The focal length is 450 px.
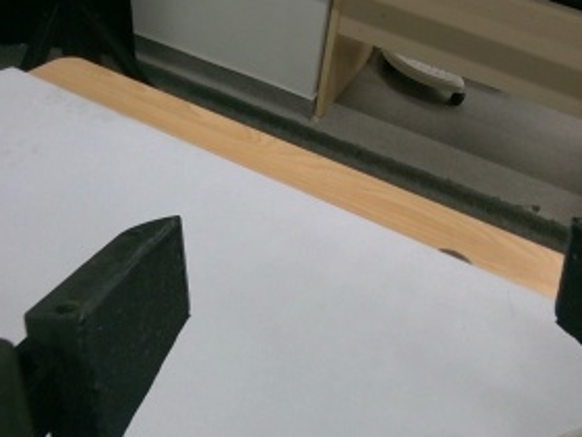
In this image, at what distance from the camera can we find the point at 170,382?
0.308 metres

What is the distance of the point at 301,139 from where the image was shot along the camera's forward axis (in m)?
1.536

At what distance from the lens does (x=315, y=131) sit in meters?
1.575

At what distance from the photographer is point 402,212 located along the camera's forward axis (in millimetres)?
471

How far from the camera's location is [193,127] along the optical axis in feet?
1.742

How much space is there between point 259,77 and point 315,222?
131.6 cm

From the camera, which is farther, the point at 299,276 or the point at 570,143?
the point at 570,143

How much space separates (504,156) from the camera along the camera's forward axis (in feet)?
5.234

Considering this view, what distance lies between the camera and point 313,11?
1376mm

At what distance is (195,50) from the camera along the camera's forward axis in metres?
1.677

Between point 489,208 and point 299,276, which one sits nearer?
point 299,276

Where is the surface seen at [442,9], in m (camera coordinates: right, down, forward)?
(0.426, -0.590, 1.216)

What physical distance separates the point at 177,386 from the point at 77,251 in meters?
0.143

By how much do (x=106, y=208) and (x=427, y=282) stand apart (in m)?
0.288

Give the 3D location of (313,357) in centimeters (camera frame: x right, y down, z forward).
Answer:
(1.7, 10.1, 32.8)

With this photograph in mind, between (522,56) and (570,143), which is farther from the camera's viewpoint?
(570,143)

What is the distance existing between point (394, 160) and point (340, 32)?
0.452 m
